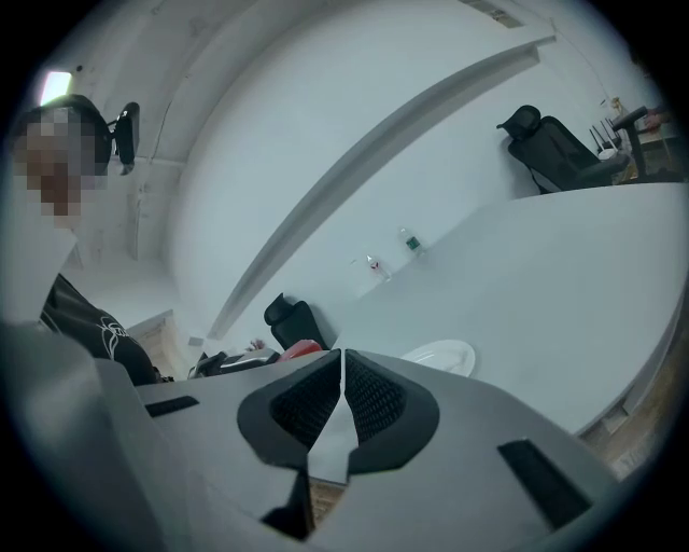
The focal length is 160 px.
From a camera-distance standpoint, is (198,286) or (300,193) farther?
(198,286)

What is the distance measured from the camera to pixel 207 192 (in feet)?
3.740

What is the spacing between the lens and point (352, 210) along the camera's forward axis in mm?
985

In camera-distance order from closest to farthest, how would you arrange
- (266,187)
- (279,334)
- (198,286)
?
(266,187), (279,334), (198,286)

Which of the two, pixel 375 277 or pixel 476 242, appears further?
pixel 375 277

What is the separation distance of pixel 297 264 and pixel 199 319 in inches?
70.57

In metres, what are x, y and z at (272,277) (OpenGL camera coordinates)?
(-0.589, -0.026, -1.293)

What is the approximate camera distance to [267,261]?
126.4cm

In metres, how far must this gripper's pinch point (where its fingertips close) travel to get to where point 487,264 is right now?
0.453

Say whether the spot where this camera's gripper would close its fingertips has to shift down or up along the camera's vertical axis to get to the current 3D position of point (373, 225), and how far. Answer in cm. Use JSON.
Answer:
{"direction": "up", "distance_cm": 35.5}

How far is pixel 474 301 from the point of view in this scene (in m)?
0.288

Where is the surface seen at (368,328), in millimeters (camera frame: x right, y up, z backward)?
(92, -199, -583)

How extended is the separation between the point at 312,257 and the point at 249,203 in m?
0.616

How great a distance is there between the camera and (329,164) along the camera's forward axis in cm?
81.2

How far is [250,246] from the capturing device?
3.663 ft

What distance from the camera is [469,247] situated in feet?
1.647

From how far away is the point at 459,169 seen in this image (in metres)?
0.745

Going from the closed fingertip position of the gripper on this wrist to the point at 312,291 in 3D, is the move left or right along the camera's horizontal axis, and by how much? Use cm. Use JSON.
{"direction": "left", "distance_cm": 23.1}

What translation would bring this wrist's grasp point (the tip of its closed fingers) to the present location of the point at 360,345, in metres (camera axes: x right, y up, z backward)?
(0.061, -0.181, -0.405)

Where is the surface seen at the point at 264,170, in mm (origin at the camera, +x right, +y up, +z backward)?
(-538, 702, -934)

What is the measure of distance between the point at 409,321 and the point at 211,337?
269.9 cm

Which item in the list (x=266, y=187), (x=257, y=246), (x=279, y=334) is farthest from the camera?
(x=279, y=334)

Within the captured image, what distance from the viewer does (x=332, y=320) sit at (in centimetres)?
127.5

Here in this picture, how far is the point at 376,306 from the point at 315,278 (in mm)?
590

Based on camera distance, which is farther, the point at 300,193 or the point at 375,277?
the point at 375,277

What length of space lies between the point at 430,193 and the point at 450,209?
0.155 metres

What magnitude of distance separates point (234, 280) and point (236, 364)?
4.543 feet
